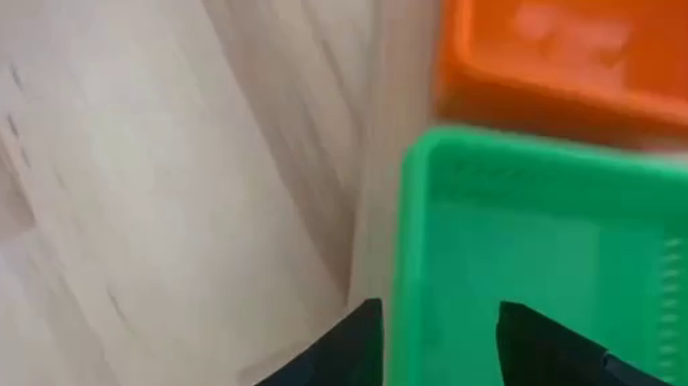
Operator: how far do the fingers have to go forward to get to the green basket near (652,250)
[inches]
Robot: Still 4in.
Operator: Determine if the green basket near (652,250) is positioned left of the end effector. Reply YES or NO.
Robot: NO
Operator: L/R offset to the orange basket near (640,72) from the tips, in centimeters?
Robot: For the orange basket near (640,72): 11cm right.
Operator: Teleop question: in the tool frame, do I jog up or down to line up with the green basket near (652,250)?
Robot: You'd move down.
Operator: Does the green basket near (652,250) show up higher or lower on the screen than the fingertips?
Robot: The green basket near (652,250) is higher in the image.
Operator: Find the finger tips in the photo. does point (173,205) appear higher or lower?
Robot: Point (173,205) is higher in the photo.
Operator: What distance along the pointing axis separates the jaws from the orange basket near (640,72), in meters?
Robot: Something like 0.14m.
